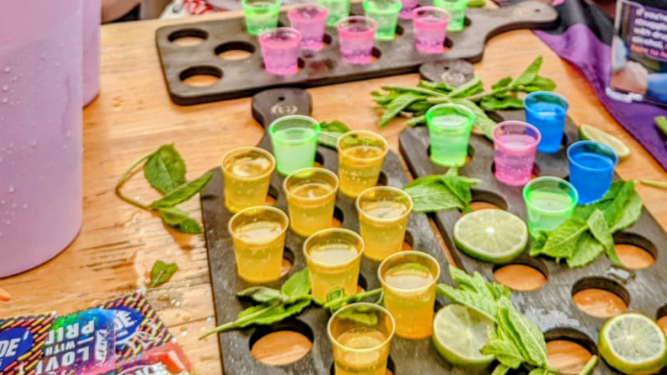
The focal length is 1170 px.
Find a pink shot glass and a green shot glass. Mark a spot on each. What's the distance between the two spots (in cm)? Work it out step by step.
Pink shot glass: at (514, 152), depth: about 80.1 cm
Green shot glass: at (448, 133), depth: about 82.0 cm
Gap across the image: about 4.6 cm
Depth gap = 82.0 - 80.1 = 1.9 cm
Straight-line distance = sqrt(gap across the image^2 + depth gap^2) = sqrt(4.6^2 + 1.9^2) = 5.0 cm
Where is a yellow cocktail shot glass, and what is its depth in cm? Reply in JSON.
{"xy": [360, 343], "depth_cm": 66.4}
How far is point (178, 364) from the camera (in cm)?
66.9
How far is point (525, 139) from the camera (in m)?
0.825
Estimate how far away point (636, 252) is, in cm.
76.0
